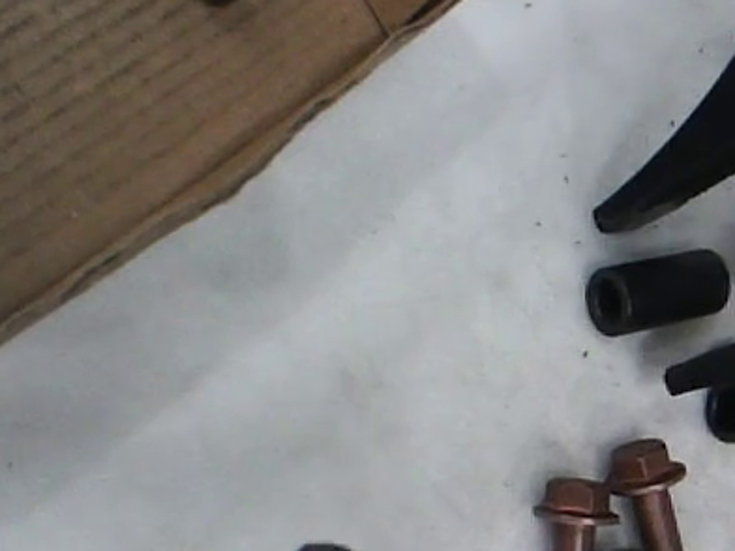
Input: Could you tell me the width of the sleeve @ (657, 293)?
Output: 1.7 centimeters.
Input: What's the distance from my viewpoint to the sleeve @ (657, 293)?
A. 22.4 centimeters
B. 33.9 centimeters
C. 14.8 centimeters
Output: A
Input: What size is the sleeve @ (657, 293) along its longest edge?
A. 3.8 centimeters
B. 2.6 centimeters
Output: A
